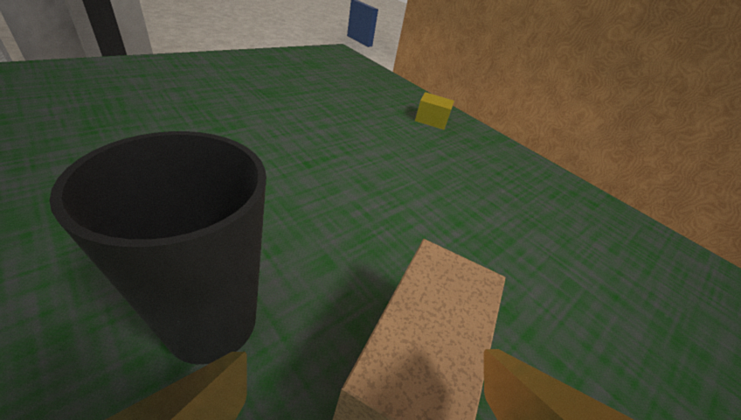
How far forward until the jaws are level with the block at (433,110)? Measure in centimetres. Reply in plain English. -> Depth-wise, along the approach, the block at (433,110) lies in front of the fingers by 30.6cm.
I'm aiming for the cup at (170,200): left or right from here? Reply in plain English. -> To grasp the cup at (170,200), the jaws have to slide left.
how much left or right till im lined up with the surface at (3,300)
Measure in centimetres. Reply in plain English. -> Measured sideways from the fingers, the position of the surface at (3,300) is 20.0cm left.
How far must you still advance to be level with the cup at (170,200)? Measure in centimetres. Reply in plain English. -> The approach-axis offset between the TCP and the cup at (170,200) is 4.8cm.
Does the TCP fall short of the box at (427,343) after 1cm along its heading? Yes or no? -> Yes
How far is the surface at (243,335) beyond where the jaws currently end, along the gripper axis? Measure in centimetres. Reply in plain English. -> Projected onto the approach axis, the distance from the fingertips to the surface at (243,335) comes to 6.6cm.
